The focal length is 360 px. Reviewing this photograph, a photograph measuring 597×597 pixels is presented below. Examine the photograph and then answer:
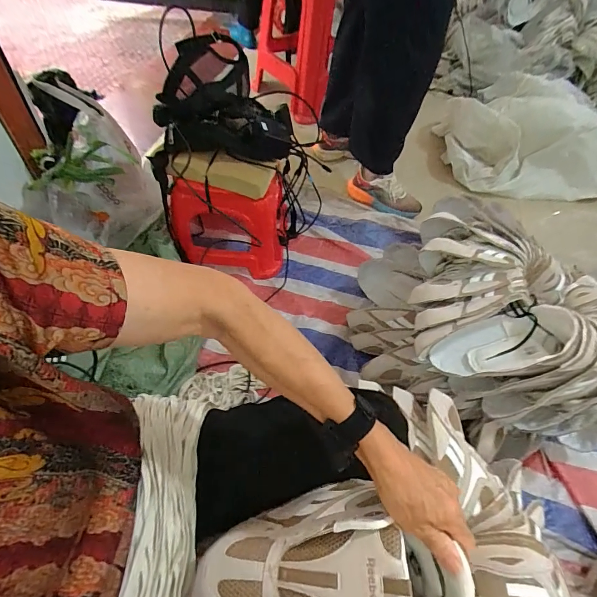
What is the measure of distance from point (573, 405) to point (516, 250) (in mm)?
312

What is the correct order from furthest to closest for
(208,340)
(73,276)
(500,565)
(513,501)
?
(208,340)
(513,501)
(500,565)
(73,276)

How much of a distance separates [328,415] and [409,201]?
995 mm

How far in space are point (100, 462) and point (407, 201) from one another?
3.600 feet

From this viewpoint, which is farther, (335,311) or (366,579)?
(335,311)

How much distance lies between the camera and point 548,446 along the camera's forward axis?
764 millimetres

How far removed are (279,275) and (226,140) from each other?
1.161 feet

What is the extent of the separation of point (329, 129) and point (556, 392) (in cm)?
107.6

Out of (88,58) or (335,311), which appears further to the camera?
(88,58)

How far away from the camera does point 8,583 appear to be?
0.676ft

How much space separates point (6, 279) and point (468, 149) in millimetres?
1437

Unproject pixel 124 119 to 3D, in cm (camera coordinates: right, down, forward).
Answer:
(-70.0, -72.0, 146.7)

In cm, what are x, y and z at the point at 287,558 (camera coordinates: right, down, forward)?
(-1.1, 24.5, 34.5)

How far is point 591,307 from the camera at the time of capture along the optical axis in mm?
755

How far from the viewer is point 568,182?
1.281 m

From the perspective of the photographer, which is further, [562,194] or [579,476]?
[562,194]

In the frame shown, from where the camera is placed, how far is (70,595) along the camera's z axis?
27.3 centimetres

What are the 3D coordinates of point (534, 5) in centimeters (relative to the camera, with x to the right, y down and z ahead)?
(113.1, -140.6, 174.9)

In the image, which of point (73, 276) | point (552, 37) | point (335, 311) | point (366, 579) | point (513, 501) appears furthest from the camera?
point (552, 37)

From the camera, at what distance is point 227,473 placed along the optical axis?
44.8 cm

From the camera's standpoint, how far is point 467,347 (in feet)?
2.345

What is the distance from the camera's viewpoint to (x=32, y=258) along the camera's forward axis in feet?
0.641

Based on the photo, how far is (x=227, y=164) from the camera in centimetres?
80.1
